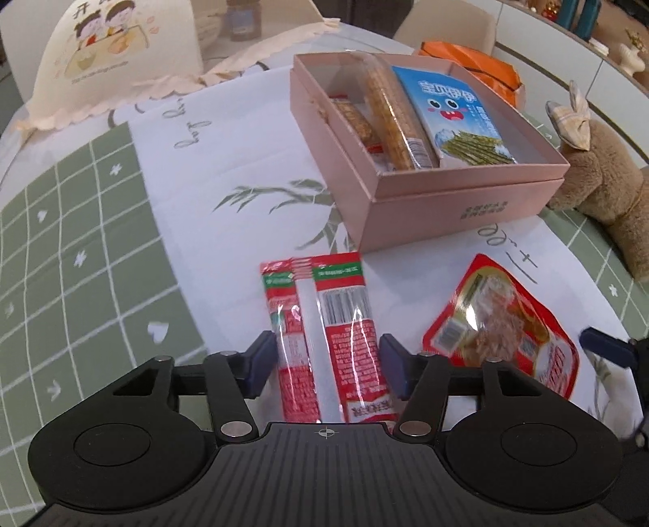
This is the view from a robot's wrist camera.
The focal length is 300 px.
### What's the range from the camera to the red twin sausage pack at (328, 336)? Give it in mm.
Around 161 mm.

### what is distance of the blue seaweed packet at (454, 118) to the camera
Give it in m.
The blue seaweed packet at (454, 118) sits about 0.218 m away.

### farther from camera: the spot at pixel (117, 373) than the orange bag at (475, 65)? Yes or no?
No.

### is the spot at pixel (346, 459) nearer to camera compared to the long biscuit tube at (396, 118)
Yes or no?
Yes.

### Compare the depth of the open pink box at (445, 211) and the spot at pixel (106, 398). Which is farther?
The open pink box at (445, 211), by depth.

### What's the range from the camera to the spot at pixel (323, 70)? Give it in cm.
It's about 25.7 cm away.

